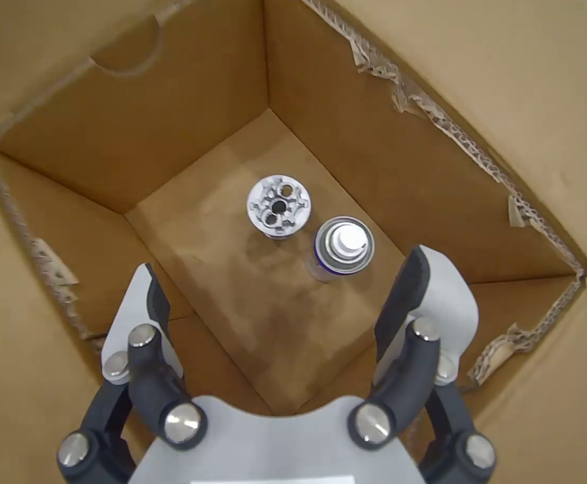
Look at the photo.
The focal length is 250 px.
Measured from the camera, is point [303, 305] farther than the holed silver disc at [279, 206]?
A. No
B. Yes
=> B.
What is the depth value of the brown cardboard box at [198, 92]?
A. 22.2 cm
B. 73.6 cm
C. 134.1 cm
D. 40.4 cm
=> A.
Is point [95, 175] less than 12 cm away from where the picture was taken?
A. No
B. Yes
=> A.
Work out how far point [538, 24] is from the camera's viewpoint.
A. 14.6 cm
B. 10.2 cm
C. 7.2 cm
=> A.
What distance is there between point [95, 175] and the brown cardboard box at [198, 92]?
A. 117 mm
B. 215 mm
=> A.
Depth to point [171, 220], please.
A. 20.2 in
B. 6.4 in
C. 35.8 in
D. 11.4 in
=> D.
